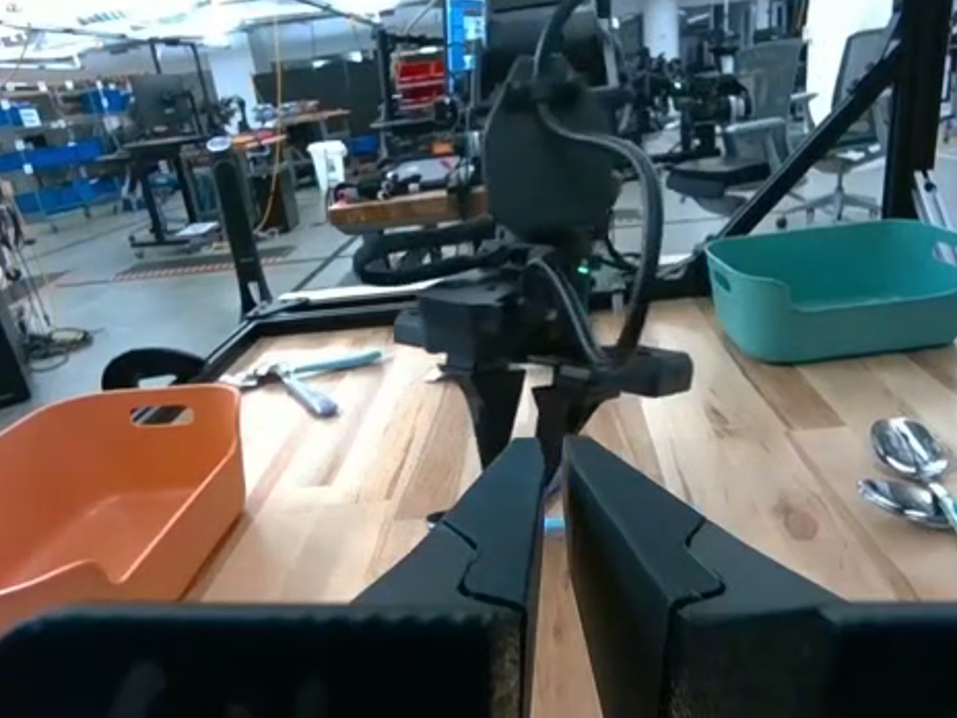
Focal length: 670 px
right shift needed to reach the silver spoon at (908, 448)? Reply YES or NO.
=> YES
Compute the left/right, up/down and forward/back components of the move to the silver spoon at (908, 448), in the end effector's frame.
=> right 9.2 in, down 5.2 in, forward 10.0 in
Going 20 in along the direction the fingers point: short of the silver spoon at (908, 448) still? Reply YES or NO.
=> NO
